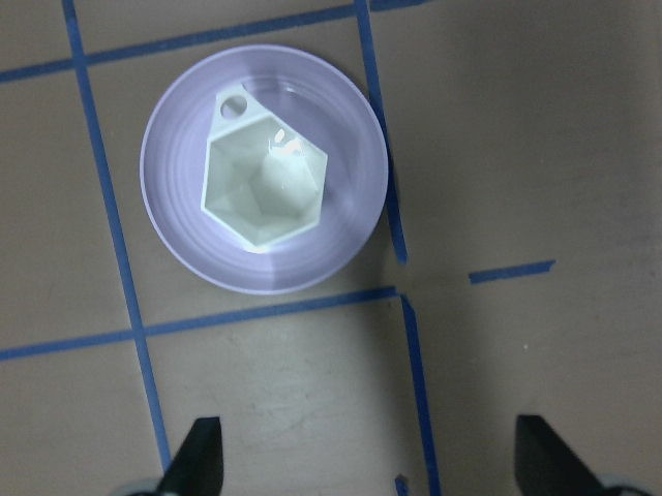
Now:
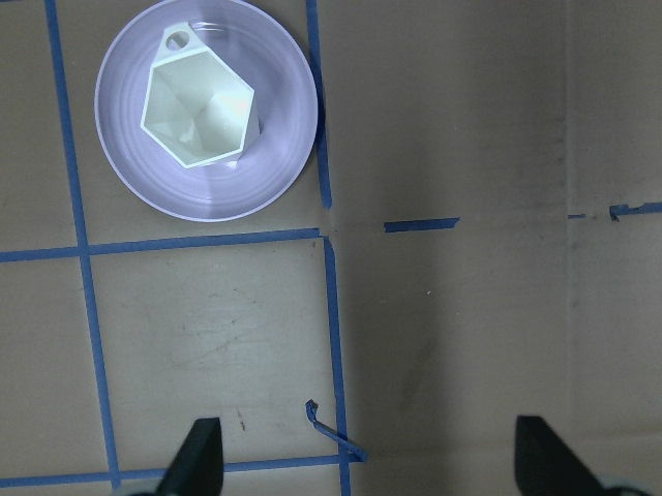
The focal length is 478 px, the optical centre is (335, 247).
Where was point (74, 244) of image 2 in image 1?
[128, 326]
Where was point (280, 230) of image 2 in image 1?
[352, 293]
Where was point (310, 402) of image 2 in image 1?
[400, 477]
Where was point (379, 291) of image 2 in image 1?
[467, 350]
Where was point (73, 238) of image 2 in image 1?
[127, 320]
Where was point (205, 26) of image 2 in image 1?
[253, 79]
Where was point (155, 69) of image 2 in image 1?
[213, 143]
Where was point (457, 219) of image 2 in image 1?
[552, 262]
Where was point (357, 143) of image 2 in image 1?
[430, 188]
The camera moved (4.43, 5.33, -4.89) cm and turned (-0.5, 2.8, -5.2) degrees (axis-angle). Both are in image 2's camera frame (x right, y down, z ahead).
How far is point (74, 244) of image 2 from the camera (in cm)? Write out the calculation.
Match in image 1: (128, 326)
Lens distortion: small
Corrected for the turn = (128, 326) rotated by (0.5, -2.8, 5.2) degrees = (94, 303)
Shift in y = 303 - 244 = 59 px
Pixels from centre = 303 - 247 = 56 px
Depth = (focal length * move down - pixels from centre * move ahead) / shift = (478 * 5.33 - 56 * (-4.89)) / 59 = (2547.74 - (-273.84)) / 59 = 2821.58 / 59 = 47.8 cm
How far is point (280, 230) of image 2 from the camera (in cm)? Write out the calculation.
Match in image 1: (352, 293)
Lens distortion: small
Corrected for the turn = (352, 293) rotated by (0.5, -2.8, 5.2) degrees = (325, 289)
Shift in y = 289 - 230 = 59 px
Pixels from centre = 289 - 247 = 42 px
Depth = (focal length * move down - pixels from centre * move ahead) / shift = (478 * 5.33 - 42 * (-4.89)) / 59 = (2547.74 - (-205.38)) / 59 = 2753.12 / 59 = 46.7 cm
